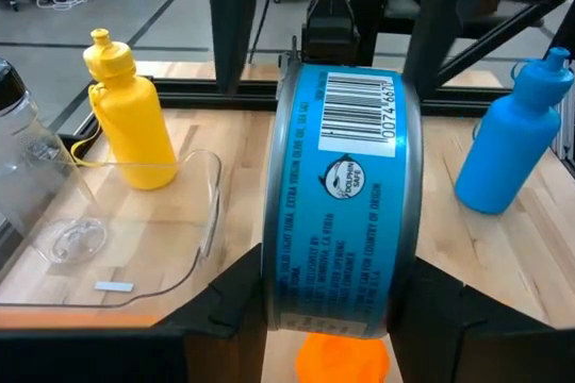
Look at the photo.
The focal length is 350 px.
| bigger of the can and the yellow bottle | yellow bottle |
